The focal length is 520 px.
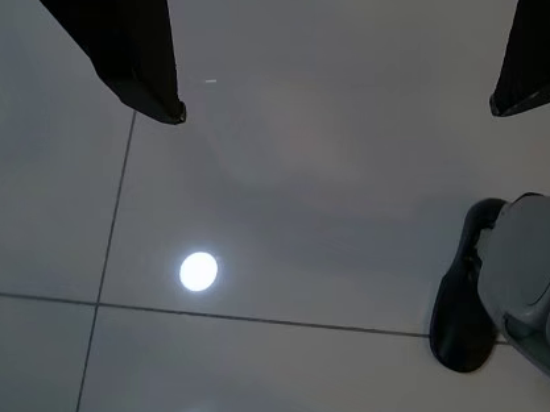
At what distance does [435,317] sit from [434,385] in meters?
0.077

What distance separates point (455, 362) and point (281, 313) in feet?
0.633

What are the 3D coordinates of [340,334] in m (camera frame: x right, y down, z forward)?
(0.074, 0.144, 0.592)

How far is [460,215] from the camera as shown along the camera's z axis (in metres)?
0.608

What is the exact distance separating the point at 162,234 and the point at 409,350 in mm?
315

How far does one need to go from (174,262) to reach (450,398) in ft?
1.124

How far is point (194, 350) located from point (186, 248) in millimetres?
119

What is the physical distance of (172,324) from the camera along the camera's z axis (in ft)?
2.030

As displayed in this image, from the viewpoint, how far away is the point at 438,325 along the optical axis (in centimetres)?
54.5

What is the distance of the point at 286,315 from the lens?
604mm

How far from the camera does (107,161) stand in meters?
0.677

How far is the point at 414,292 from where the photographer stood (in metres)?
0.594

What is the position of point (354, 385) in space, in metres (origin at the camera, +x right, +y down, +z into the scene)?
(0.086, 0.194, 0.575)

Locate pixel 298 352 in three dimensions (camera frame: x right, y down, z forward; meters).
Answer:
(0.027, 0.162, 0.592)

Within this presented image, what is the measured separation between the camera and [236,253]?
0.628 metres

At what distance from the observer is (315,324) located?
598 millimetres

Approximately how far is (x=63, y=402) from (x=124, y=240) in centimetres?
19.6

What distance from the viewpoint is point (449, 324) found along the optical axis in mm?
536
